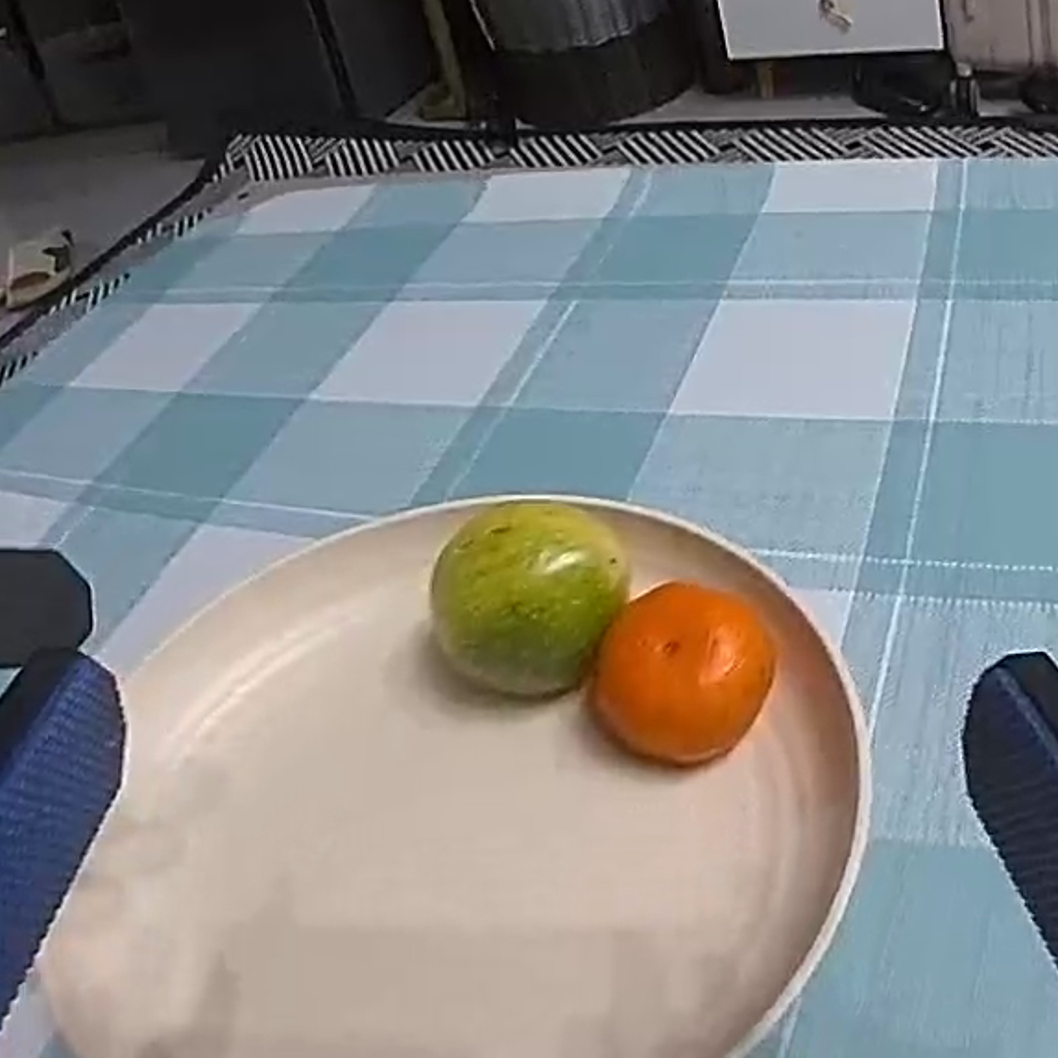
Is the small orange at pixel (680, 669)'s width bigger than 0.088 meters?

No.

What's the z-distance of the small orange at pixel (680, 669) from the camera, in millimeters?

The depth is 243 millimeters.

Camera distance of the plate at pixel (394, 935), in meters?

Roughly 0.232 meters from the viewpoint.

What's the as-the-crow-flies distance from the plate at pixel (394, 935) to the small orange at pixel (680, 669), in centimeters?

My estimate is 8.9 centimeters.

